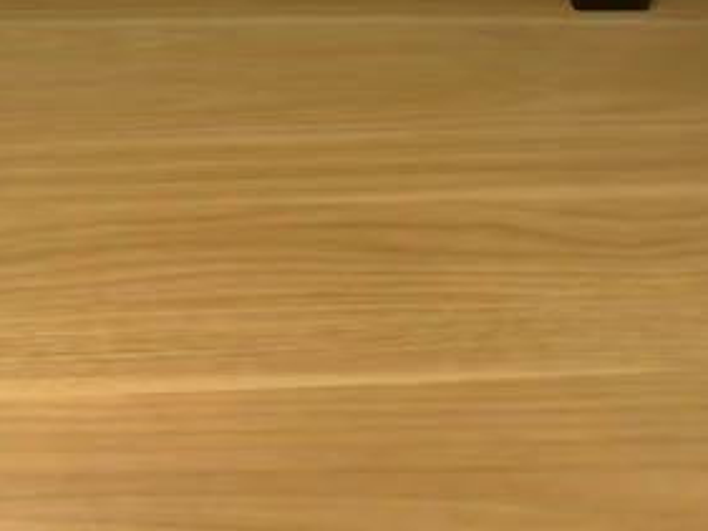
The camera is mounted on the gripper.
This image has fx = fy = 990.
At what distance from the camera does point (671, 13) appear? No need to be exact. It's 24 inches away.
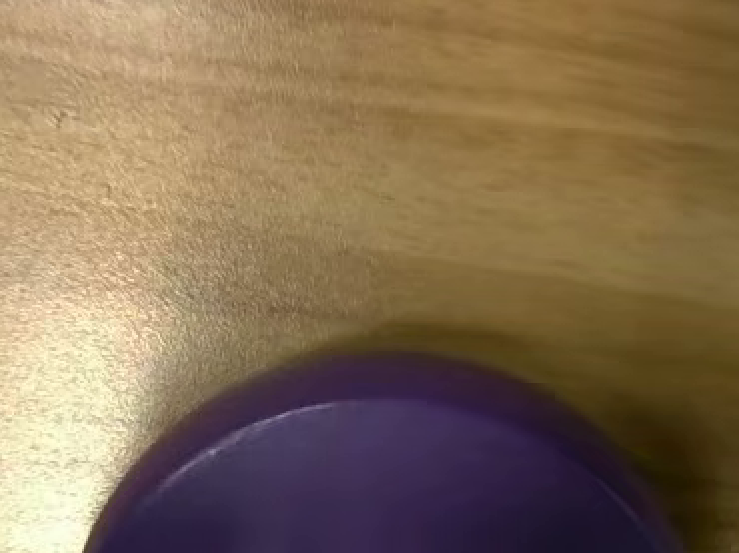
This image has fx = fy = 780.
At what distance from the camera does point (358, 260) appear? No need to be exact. It's 4 inches away.
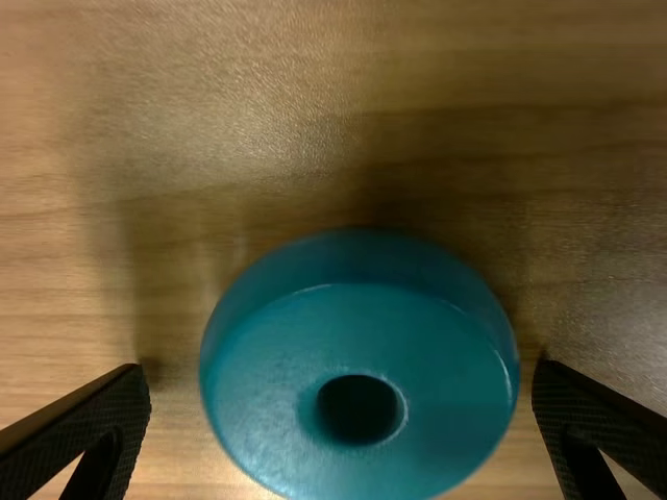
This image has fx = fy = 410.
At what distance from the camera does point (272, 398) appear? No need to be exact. It's 3 inches away.
